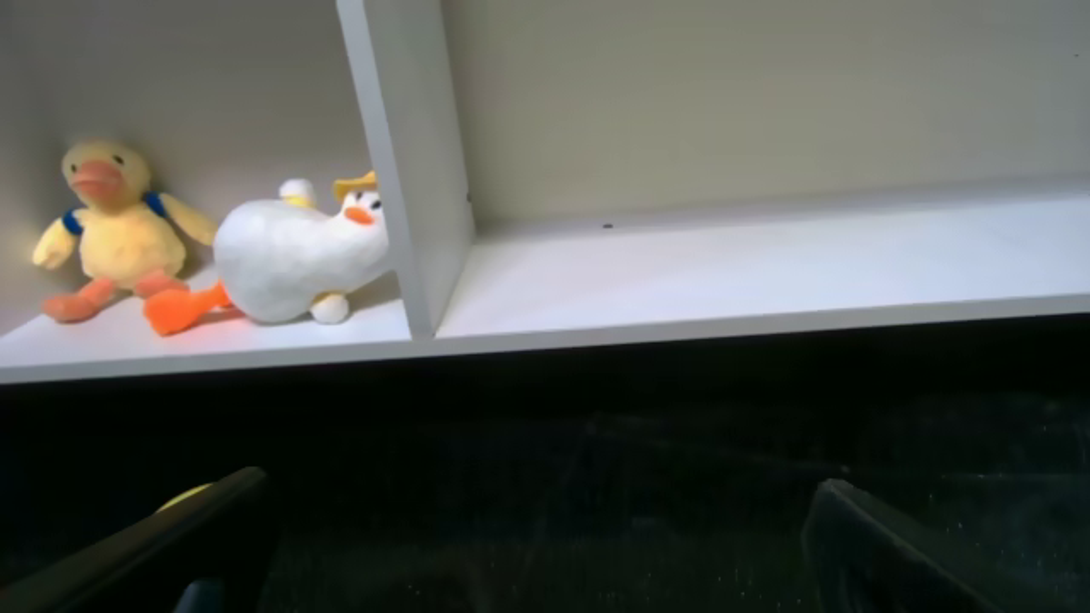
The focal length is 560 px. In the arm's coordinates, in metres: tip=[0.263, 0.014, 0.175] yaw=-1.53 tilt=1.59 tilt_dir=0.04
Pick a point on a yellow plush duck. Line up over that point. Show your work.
Yellow plush duck: pixel (111, 222)
Going straight down, the gripper lands: below the picture
Gap right in the picture ≈ -0.315 m
Gap up in the picture ≈ 0.299 m
Picture right, in the arm's axes = (cos(yaw), sin(yaw)) = (cos(-1.53), sin(-1.53)) = (0.041, -0.999)
Picture up, in the arm's axes = (-sin(yaw), cos(yaw)) = (0.999, 0.041)
Move = gap right × picture right + gap up × picture up = -0.315 × (0.041, -0.999) + 0.299 × (0.999, 0.041) = (0.286, 0.327) m
Goal = tip + move = (0.263, 0.014) + (0.286, 0.327) = (0.549, 0.341) m
Distance to move = √(0.286² + 0.327²) = 0.434 m
Lined up already (within 0.02 m)? 0.434 ≥ 0.02, so no
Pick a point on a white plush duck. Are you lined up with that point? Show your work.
White plush duck: pixel (298, 256)
Going straight down, the gripper lands: below the picture
Gap right in the picture ≈ -0.150 m
Gap up in the picture ≈ 0.224 m
Picture right, in the arm's axes = (cos(yaw), sin(yaw)) = (cos(-1.53), sin(-1.53)) = (0.041, -0.999)
Picture up, in the arm's axes = (-sin(yaw), cos(yaw)) = (0.999, 0.041)
Move = gap right × picture right + gap up × picture up = -0.150 × (0.041, -0.999) + 0.224 × (0.999, 0.041) = (0.218, 0.159) m
Goal = tip + move = (0.263, 0.014) + (0.218, 0.159) = (0.481, 0.173) m
Distance to move = √(0.218² + 0.159²) = 0.270 m
Lined up (within 0.02 m)? 0.270 ≥ 0.02, so no
